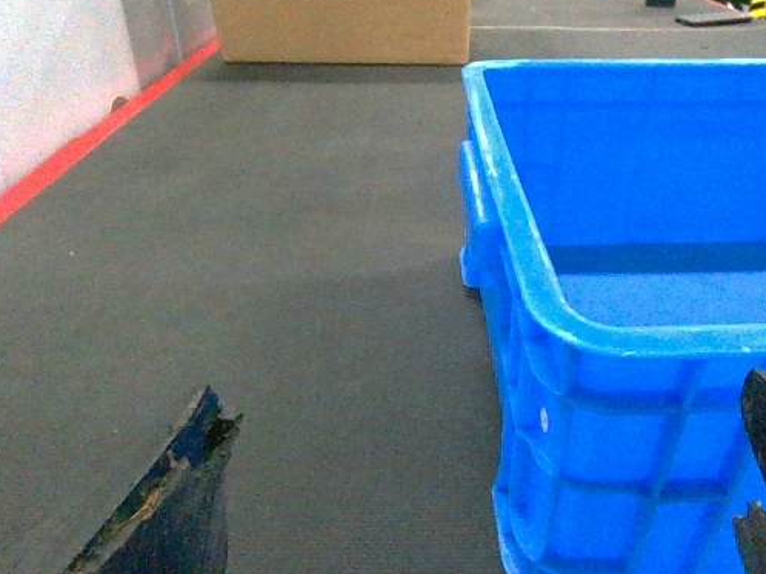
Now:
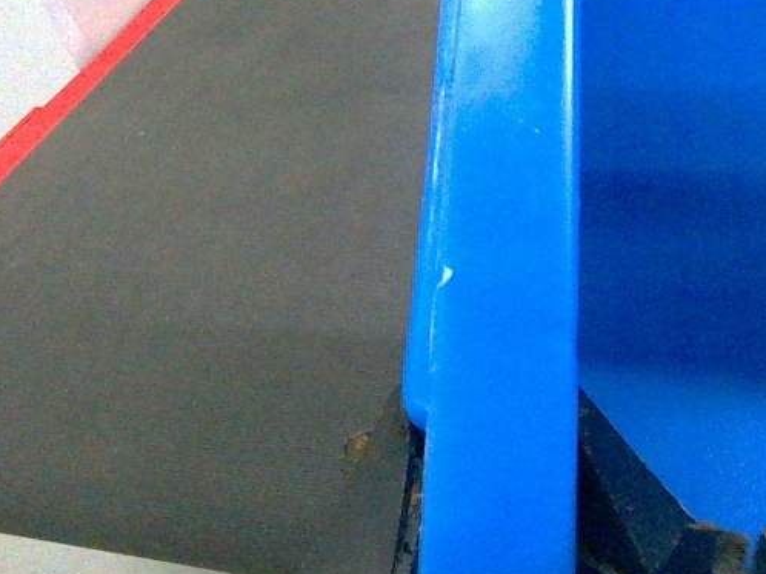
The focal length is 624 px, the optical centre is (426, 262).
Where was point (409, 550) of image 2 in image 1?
on the gripper
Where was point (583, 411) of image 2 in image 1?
on the gripper
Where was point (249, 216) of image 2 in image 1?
[201, 325]
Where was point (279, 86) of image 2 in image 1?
[218, 210]
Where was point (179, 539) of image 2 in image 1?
out of view
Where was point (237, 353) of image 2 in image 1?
hidden
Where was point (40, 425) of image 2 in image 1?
out of view
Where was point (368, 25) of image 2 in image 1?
[302, 160]
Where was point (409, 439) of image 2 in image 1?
on the gripper
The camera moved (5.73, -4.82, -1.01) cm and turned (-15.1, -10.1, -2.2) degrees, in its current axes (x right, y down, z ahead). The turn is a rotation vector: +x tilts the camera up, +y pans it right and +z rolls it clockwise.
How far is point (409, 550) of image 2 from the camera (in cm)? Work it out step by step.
Same point in image 1: it moves with the camera, so can't triangulate
Depth by eye: about 6.6 cm
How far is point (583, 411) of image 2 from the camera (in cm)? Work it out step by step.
Same point in image 1: it moves with the camera, so can't triangulate
Depth by eye: about 7.8 cm
